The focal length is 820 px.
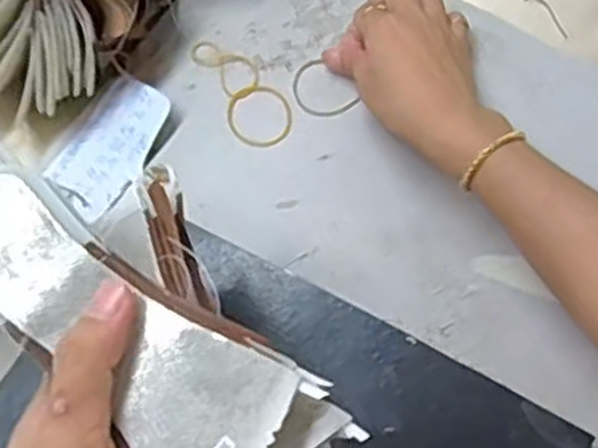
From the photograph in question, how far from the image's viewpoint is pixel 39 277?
306mm

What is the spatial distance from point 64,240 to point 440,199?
0.268 m

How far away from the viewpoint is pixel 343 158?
529 millimetres

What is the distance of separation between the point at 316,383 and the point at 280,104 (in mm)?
284

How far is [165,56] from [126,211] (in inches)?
9.33

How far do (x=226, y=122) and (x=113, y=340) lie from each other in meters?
0.278

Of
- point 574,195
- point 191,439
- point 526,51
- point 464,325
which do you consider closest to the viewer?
point 191,439

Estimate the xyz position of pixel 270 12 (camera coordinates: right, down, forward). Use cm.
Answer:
(-1.9, -14.9, 57.4)

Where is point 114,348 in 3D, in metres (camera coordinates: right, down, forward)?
(-0.063, 0.042, 0.294)

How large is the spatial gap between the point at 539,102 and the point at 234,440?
1.094 feet

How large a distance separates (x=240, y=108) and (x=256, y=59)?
0.039m

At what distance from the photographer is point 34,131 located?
0.567 metres

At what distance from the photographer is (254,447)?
0.293 metres

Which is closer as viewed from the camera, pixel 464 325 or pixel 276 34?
pixel 464 325

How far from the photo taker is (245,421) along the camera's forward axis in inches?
11.60

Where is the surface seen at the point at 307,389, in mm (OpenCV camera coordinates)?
(4, 59, 297)

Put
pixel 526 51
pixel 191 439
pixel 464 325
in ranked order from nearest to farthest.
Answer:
1. pixel 191 439
2. pixel 464 325
3. pixel 526 51

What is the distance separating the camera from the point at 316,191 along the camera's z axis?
0.526 m

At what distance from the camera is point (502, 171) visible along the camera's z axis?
44.3cm

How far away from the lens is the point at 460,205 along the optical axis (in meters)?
0.507

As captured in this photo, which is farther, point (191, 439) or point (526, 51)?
point (526, 51)

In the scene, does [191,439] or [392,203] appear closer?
[191,439]

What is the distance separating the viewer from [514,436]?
43.8 centimetres
